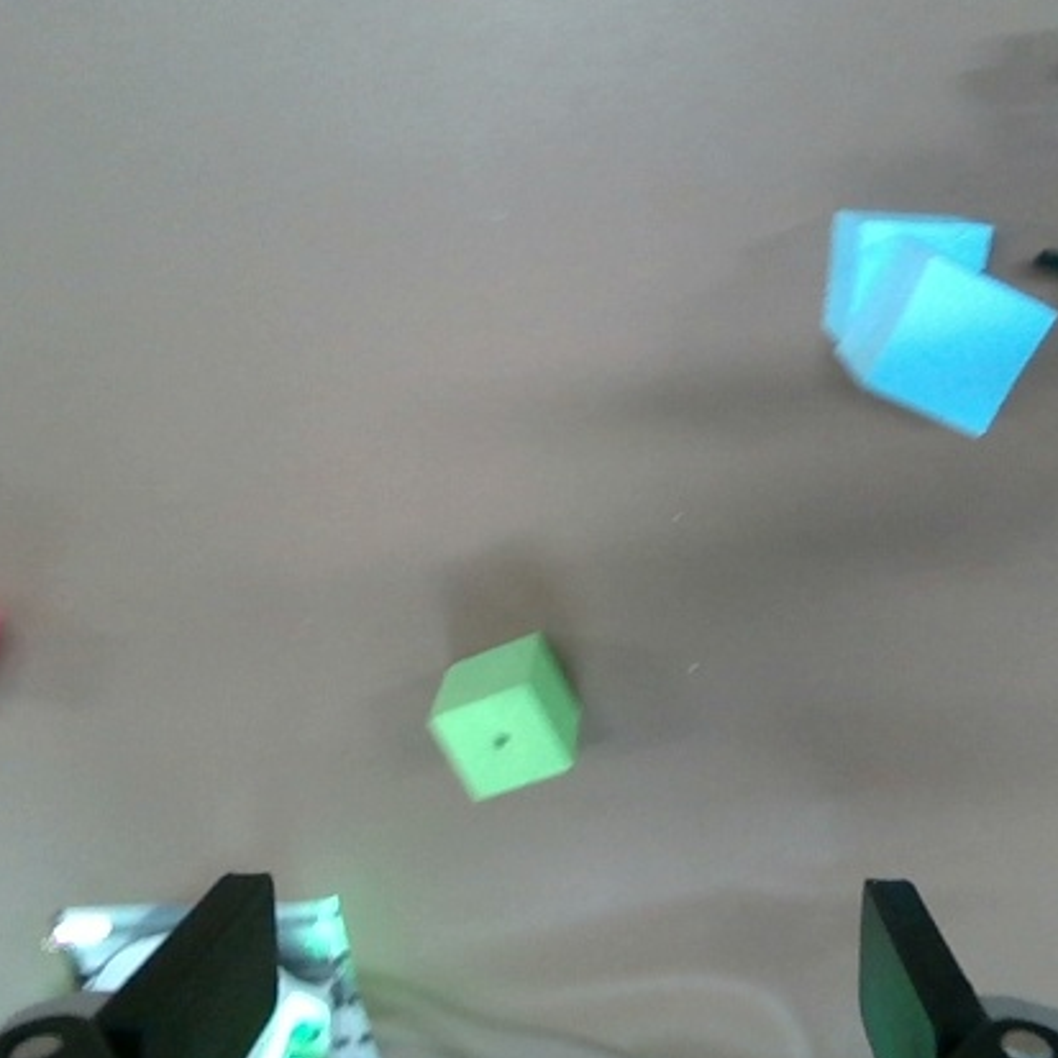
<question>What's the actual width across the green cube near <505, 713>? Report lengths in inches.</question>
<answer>3.3 in.</answer>
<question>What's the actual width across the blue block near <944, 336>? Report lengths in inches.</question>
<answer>3.0 in.</answer>
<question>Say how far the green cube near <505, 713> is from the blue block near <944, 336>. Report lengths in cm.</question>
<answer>30.2 cm.</answer>
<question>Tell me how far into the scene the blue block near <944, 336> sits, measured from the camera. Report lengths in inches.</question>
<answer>16.1 in.</answer>
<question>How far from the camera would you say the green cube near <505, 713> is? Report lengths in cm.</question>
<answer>54.6 cm.</answer>
